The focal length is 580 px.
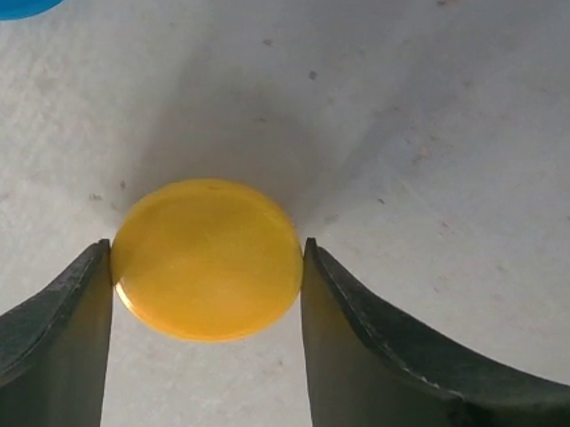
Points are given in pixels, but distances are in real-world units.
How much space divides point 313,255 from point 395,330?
43 millimetres

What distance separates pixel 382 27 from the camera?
137 millimetres

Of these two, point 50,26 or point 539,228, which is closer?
point 50,26

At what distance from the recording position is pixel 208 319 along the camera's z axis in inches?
5.80

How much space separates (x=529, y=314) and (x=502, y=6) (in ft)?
0.319

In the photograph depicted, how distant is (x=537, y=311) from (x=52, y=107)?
155 millimetres

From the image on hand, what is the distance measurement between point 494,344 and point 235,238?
0.101 m

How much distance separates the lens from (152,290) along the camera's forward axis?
0.143m

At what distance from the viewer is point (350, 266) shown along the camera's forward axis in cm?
17.2

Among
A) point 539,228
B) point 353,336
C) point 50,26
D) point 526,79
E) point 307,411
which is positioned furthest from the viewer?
point 307,411

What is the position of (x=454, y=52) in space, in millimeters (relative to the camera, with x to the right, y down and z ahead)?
(40, -39, 142)

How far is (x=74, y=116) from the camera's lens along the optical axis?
0.457 feet

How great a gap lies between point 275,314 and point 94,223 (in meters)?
0.056

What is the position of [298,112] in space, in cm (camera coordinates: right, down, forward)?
(0.3, -2.5, 14.6)

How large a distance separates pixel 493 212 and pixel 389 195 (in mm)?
30

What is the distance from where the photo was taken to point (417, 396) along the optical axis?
66 millimetres

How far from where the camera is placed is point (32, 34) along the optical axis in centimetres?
12.8

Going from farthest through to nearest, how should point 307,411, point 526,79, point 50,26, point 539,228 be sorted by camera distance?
point 307,411 > point 539,228 > point 526,79 > point 50,26

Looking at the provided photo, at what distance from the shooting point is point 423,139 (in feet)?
0.503

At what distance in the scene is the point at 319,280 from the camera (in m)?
0.122

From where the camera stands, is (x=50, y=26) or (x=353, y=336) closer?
(x=353, y=336)

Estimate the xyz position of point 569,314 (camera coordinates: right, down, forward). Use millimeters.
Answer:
(87, 31, 190)

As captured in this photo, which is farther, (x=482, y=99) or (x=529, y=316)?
(x=529, y=316)
